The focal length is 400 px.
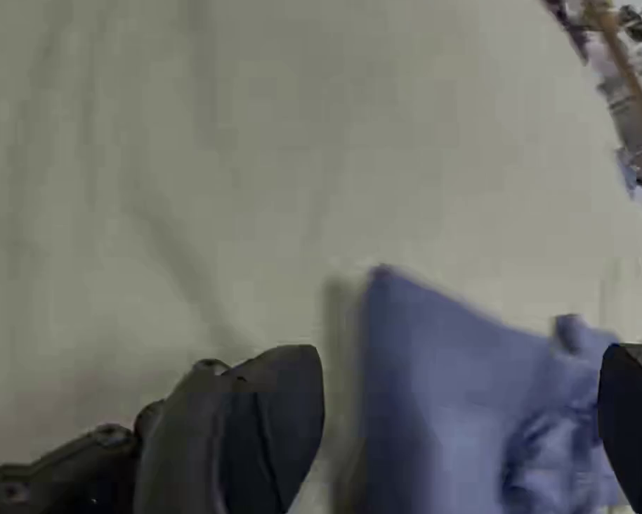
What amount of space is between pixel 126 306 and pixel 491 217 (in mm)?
230

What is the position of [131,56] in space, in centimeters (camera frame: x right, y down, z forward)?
(-7.4, -6.5, 12.7)

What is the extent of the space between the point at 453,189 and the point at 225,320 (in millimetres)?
165

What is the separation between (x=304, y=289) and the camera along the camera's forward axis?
152mm

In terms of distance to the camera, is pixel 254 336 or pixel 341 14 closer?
pixel 254 336

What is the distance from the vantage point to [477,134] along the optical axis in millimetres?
279

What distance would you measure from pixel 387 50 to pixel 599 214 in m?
0.414

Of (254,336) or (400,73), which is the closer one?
(254,336)

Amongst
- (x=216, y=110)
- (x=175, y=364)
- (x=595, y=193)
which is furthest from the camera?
(x=595, y=193)

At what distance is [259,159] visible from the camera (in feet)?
0.506

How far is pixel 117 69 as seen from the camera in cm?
12.3

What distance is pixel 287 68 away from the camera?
17.4 centimetres

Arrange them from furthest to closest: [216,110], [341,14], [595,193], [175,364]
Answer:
[595,193]
[341,14]
[216,110]
[175,364]

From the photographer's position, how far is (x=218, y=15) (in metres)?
0.155

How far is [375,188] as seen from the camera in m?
0.192

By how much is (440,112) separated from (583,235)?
0.850 feet

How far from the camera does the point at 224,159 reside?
0.474 ft

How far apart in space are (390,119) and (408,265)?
0.085 meters

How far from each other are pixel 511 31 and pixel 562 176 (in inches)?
9.31

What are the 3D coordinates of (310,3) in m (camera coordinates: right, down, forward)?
(-0.014, -0.137, 0.196)

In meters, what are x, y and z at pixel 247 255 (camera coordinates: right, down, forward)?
(-0.026, 0.000, 0.141)

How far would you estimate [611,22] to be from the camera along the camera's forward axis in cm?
117.9

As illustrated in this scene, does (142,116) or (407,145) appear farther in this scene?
(407,145)
